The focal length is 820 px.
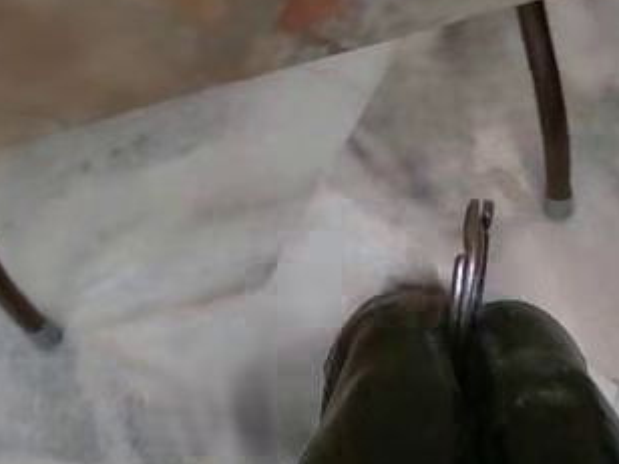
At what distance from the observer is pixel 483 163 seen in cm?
73.9

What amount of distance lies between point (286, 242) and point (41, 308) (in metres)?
0.24

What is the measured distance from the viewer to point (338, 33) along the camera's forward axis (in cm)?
48.5

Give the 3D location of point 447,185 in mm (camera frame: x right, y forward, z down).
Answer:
(126, 740, -43)

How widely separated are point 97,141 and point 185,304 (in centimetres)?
19.3

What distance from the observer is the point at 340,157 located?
76.9cm

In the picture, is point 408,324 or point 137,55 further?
point 137,55

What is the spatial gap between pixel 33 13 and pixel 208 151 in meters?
0.38

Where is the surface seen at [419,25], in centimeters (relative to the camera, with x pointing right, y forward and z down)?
(6.7, 49.5, -12.6)

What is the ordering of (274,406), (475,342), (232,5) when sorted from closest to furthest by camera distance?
(475,342) → (232,5) → (274,406)

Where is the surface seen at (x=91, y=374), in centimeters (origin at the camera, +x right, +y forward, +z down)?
(-19.7, 74.6, 13.0)

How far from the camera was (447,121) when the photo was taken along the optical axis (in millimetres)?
758

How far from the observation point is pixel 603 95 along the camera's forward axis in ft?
2.41

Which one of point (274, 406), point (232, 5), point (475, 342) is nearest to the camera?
point (475, 342)

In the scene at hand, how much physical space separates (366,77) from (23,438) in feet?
1.51

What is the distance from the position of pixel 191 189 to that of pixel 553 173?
340mm

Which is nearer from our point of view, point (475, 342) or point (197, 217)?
point (475, 342)

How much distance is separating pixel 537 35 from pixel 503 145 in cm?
17.4

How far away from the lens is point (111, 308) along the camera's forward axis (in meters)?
0.76

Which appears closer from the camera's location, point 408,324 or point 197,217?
point 408,324

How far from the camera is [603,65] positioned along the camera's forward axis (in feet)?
2.43

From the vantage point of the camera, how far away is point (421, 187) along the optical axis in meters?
0.74

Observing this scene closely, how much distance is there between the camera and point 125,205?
0.79 m
